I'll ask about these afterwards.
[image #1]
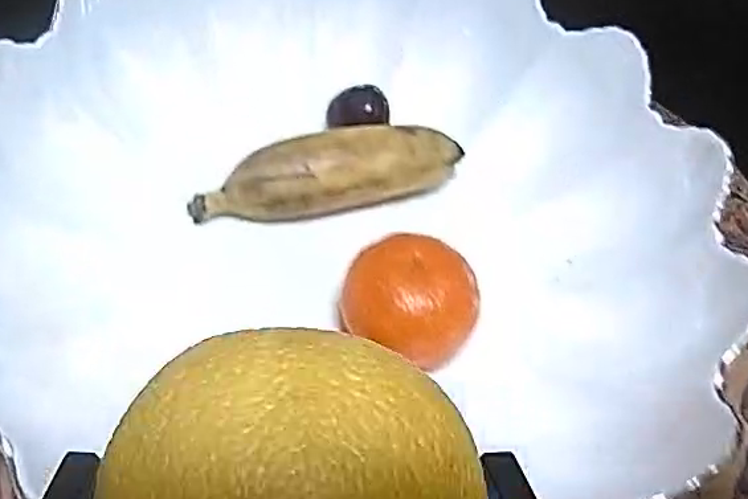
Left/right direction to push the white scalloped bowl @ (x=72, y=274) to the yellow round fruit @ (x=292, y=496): right.
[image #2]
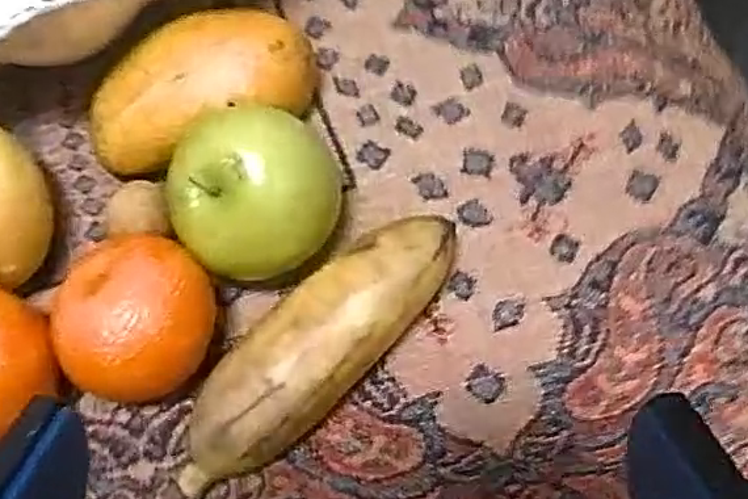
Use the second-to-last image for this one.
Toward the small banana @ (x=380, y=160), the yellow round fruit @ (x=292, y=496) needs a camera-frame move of 3 cm to the right, 7 cm up and 21 cm forward.
